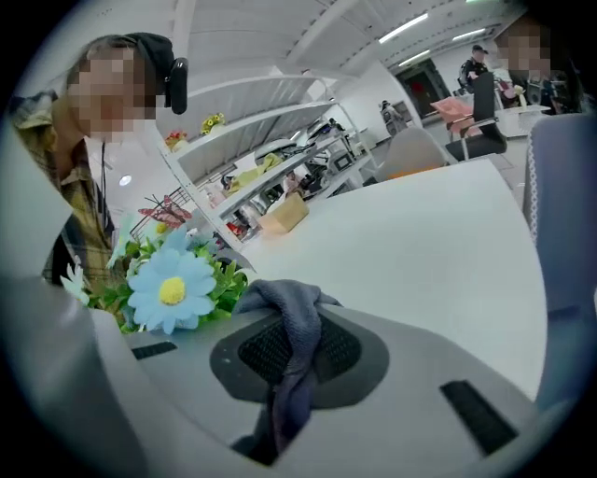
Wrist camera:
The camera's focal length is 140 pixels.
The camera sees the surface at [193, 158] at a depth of 29.3 inches.
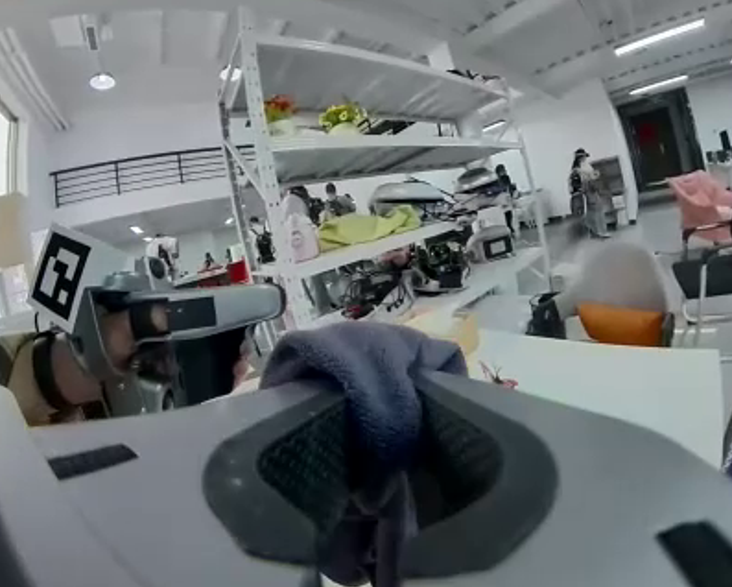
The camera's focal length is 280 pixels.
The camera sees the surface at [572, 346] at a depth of 19.8 inches.
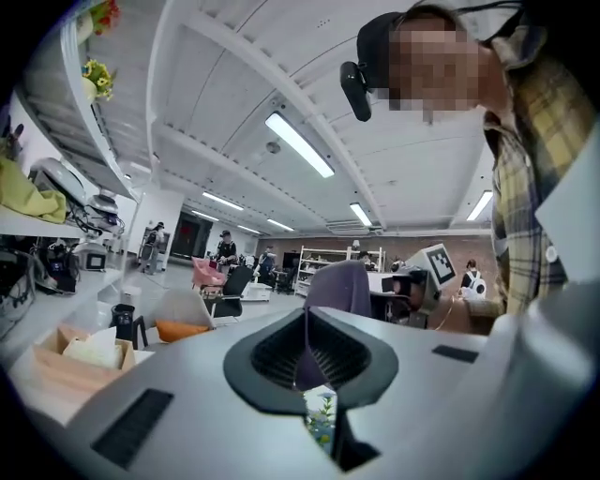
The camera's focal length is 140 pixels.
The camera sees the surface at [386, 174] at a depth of 87.7 inches.
